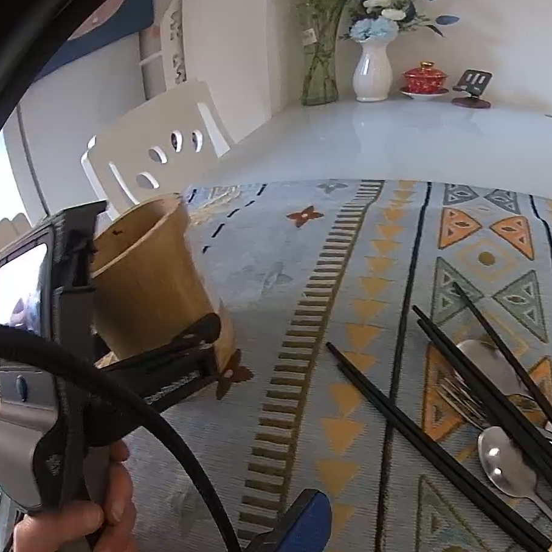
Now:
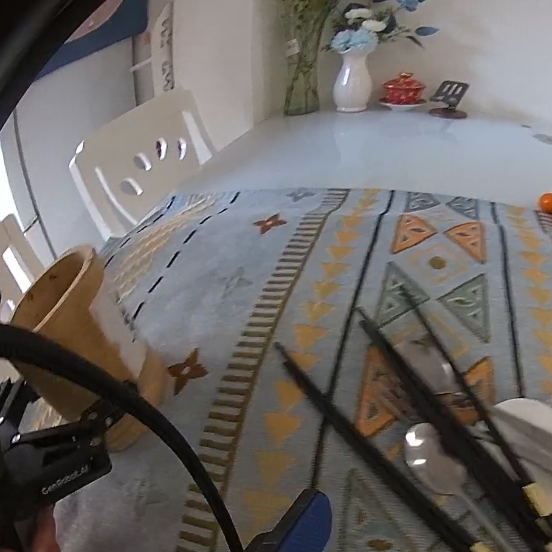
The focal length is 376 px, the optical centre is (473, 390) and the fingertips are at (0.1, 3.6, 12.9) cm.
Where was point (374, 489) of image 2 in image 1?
[446, 495]
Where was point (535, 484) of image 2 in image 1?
out of view
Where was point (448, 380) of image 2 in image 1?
[512, 380]
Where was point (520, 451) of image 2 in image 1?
out of view
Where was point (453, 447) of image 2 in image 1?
[524, 449]
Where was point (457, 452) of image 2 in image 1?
[527, 454]
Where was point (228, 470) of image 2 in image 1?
[286, 480]
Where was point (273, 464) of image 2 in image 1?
[338, 473]
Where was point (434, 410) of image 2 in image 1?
[504, 413]
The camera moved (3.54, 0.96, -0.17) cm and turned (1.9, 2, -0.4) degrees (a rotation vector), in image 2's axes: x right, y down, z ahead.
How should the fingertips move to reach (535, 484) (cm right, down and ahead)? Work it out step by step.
Match in image 1: out of view, so can't triangulate
Estimated depth ≈ 20.6 cm
Right of the camera ≈ 3.5 cm
Down from the camera ≈ 5.3 cm
From the fingertips = (right, down, depth) - fingertips = (3.5, 5.3, 20.6) - (0.1, 3.6, 12.9) = (3.4, 1.7, 7.7) cm
Between the fingers? no
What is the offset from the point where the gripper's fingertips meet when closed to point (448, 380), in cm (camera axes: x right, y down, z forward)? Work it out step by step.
Match in image 1: (512, 380)
Lens distortion: small
With the camera's turn undone = (512, 380) rotated by (-1.9, -2, 0.4) degrees = (499, 393)
Shift in x = 499 - 448 = 51 px
Pixels from centre = 499 - 473 = 26 px
Depth = (focal length · move right - pixels from centre · move ahead) / shift = (376 · 3.54 - 26 · (-0.17)) / 51 = (1331.04 - (-4.42)) / 51 = 1335.46 / 51 = 26.2 cm
Right of the camera = (x - centre x) · depth / focal length = (448 - 473) · 26.2 / 376 = -1.7 cm
Down from the camera = (y - centre y) · depth / focal length = (380 - 390) · 26.2 / 376 = -0.7 cm
From the fingertips = (right, down, depth) - fingertips = (-1.7, -0.7, 26.2) - (0.1, 3.6, 12.9) = (-1.8, -4.3, 13.3) cm
Between the fingers? no
